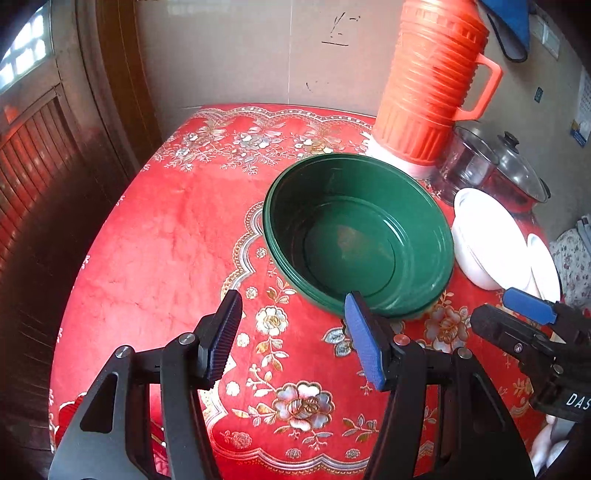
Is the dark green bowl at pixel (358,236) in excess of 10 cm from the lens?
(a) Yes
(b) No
(a)
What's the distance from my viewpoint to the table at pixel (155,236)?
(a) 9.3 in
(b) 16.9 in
(a)
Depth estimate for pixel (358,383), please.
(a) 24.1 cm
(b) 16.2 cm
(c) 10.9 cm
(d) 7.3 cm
(b)
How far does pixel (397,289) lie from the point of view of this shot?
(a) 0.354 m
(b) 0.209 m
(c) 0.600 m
(b)
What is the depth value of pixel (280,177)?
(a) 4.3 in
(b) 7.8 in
(b)
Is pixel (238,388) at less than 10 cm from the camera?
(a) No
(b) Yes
(a)
